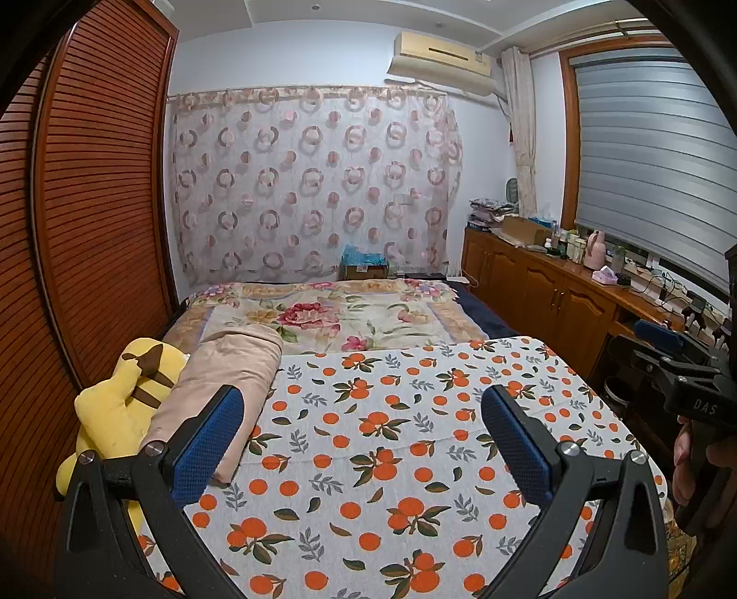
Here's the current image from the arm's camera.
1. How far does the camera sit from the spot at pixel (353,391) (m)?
Estimated at 0.39 meters.
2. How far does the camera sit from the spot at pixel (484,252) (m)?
Estimated at 2.00 meters.
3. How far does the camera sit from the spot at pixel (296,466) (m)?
Estimated at 0.27 meters.
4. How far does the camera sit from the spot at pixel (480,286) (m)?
Estimated at 2.10 meters.
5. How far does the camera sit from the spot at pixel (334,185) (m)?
Estimated at 1.92 meters.
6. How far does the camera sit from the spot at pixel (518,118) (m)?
Estimated at 1.60 meters.
